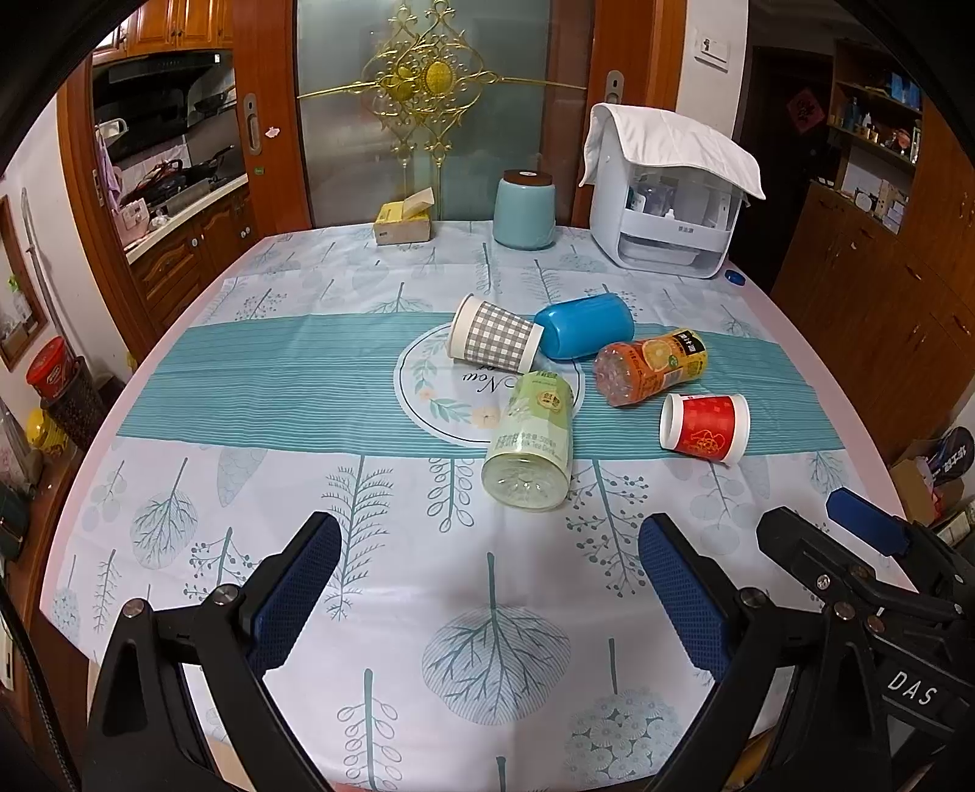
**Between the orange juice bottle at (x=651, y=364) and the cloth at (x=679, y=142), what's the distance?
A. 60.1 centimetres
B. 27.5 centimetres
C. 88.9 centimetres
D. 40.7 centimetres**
D.

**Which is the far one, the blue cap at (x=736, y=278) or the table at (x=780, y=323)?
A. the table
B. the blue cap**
B.

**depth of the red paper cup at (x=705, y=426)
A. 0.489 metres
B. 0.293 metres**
B.

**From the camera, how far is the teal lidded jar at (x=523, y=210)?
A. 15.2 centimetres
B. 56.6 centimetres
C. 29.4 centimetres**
B.

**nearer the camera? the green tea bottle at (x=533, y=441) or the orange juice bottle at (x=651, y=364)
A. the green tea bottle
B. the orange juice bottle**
A.

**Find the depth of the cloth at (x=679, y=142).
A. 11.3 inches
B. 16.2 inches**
B.

